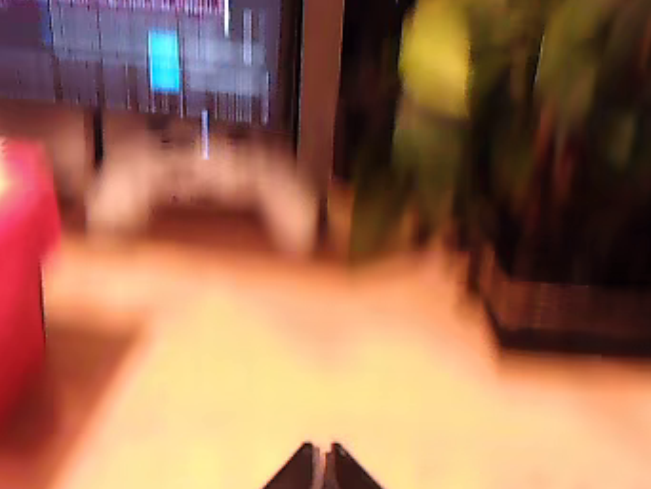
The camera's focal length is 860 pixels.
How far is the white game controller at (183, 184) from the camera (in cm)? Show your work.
Actual size ≈ 14.5 cm
Edge pixels: (99, 174), (316, 200)
Apparent size = √((316 − 99)² + (200 − 174)²) = 219 px
Depth = focal length × actual size / apparent size = 860 × 14.5 / 219 = 56.9 cm
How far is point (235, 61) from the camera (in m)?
0.442
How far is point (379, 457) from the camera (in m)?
0.391
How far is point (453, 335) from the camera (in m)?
0.485
